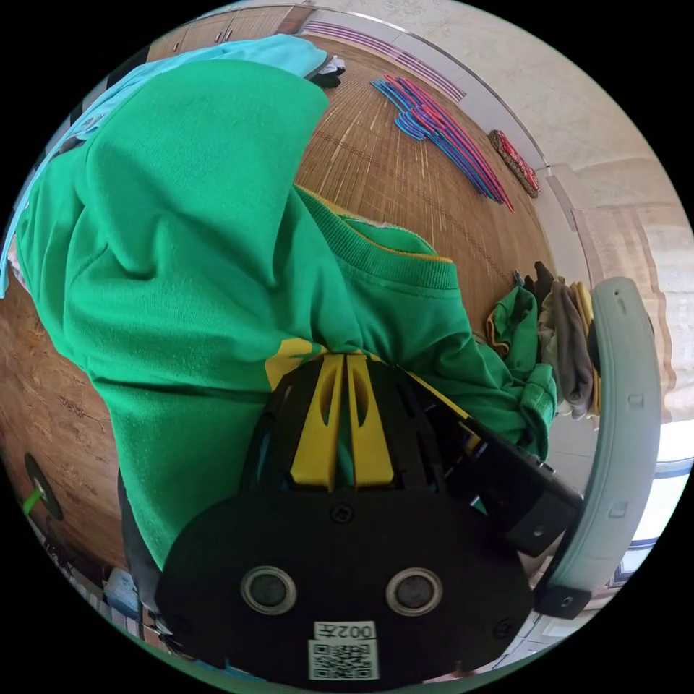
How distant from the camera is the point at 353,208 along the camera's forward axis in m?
0.195

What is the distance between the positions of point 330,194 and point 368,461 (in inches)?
9.52

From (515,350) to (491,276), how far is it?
170 mm

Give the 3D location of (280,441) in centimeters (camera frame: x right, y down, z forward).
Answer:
(-2.7, 3.4, 7.1)

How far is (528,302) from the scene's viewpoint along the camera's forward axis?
0.311 meters

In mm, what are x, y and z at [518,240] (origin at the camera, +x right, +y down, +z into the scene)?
(645, -428, 548)

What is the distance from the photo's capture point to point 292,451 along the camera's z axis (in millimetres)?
68

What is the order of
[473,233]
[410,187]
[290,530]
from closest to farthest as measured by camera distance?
[290,530] < [410,187] < [473,233]

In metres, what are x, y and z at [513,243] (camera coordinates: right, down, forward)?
(0.553, -0.366, 0.498)

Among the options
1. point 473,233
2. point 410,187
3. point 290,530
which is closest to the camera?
point 290,530

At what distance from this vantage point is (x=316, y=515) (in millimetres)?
45

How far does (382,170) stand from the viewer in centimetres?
22.5

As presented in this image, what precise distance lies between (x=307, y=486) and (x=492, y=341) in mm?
348

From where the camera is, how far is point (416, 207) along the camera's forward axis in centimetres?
24.9

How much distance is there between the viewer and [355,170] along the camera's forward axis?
7.95 inches

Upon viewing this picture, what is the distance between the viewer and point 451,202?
12.11 inches

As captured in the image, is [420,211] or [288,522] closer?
[288,522]

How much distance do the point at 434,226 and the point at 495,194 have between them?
377 mm

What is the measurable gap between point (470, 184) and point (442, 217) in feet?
1.018

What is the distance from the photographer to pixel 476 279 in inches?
12.14

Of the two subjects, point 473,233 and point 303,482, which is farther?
point 473,233

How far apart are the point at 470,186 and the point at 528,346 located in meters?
0.456
